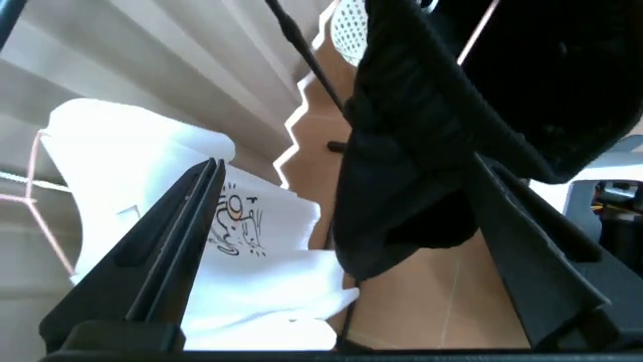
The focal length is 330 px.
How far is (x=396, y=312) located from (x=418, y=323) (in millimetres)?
84

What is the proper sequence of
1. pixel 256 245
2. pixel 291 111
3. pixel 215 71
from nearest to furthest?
pixel 256 245 → pixel 215 71 → pixel 291 111

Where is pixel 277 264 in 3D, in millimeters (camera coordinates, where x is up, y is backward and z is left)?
(-164, -637, 77)

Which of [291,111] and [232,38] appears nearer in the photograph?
[232,38]

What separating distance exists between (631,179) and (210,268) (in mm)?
1058

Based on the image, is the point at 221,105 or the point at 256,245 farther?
the point at 221,105

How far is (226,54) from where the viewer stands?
99.8 centimetres

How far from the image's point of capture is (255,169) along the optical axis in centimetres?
131.9

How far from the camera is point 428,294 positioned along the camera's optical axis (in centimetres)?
115.7

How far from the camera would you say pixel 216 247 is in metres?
0.519

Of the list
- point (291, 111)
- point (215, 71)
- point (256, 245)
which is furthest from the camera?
point (291, 111)

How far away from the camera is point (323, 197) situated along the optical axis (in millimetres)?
1401

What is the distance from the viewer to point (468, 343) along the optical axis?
3.461 ft

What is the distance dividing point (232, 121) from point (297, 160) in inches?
18.11

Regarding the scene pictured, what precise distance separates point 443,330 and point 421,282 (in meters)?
0.172

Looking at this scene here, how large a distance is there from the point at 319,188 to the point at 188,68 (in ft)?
2.397

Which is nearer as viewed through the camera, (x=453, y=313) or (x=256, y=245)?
(x=256, y=245)

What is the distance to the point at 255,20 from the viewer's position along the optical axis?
107.9cm

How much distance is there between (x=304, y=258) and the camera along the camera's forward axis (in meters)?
0.741

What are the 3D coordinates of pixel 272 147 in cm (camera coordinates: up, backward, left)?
(14.6, -138.8, 18.9)

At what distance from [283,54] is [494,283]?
113.4 centimetres

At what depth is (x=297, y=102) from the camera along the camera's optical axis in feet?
4.822

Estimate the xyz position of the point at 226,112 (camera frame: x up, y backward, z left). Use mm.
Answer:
(229, -1073, 300)
